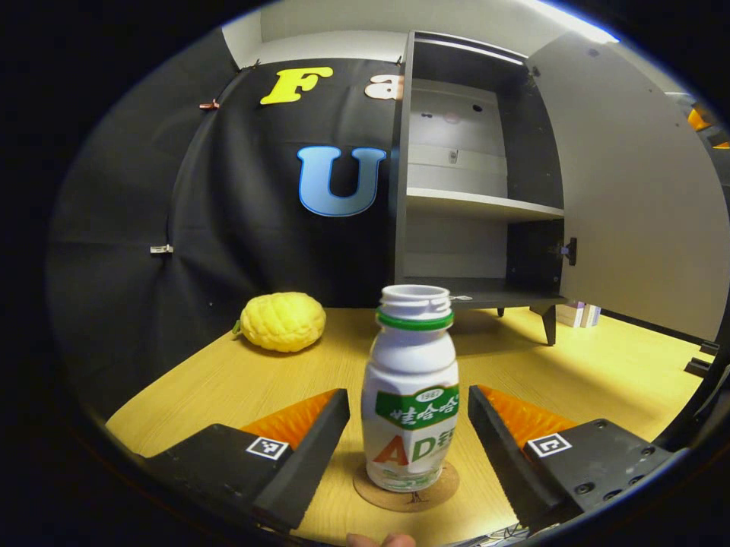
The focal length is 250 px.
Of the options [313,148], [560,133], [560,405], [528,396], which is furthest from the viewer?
[313,148]

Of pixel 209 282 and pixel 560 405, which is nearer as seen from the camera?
pixel 560 405

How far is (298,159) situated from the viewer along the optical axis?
0.779 metres

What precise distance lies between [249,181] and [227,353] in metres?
0.675

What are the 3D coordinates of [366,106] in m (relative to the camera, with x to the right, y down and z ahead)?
(-0.030, -0.760, 0.764)

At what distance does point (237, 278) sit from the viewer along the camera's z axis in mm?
829

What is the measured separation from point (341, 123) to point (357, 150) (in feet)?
0.536

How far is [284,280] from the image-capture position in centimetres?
83.9

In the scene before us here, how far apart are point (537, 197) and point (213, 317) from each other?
3.922 feet

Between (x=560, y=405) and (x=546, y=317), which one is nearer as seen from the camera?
(x=560, y=405)

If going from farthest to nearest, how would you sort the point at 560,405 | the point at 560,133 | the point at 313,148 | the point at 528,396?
1. the point at 313,148
2. the point at 560,133
3. the point at 528,396
4. the point at 560,405

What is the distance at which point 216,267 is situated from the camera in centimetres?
80.5

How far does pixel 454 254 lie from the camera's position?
0.637 m

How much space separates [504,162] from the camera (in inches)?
24.39

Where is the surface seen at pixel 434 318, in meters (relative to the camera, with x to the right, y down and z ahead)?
(0.032, 0.024, 0.109)

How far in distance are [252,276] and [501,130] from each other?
1.064 m

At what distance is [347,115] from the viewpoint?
76.5 centimetres

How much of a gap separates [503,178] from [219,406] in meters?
0.940

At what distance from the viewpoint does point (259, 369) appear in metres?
0.397

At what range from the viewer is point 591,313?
0.471 m

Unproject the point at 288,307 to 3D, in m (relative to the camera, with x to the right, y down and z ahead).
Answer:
(-0.157, 0.077, 0.476)

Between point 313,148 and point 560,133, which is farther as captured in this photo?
point 313,148

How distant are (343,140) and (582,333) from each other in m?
1.074
